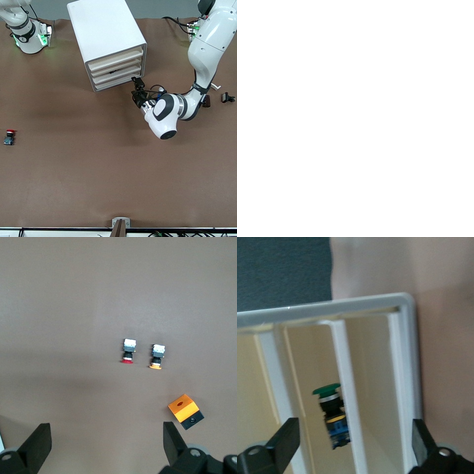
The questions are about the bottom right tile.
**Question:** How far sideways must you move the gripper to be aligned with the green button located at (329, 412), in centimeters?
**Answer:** 4.0 cm to the left to line up with the green button located at (329, 412).

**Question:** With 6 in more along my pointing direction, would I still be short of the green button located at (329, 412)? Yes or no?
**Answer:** no

